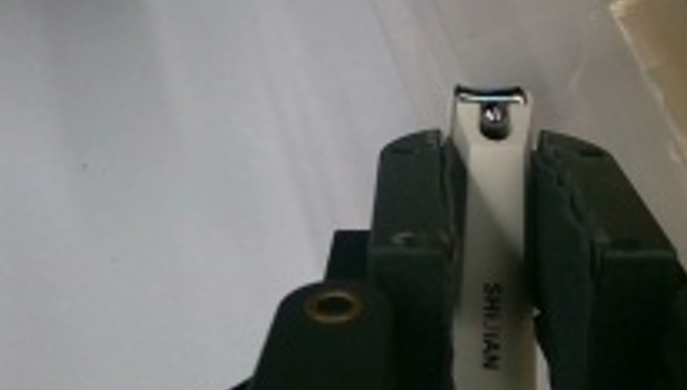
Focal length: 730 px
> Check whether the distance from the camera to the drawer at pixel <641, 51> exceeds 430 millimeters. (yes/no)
No
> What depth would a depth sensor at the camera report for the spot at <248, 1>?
274 millimeters
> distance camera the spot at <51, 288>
252 millimeters
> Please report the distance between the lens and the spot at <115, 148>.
263 millimeters
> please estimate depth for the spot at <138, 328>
245 millimeters
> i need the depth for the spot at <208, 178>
257 millimeters
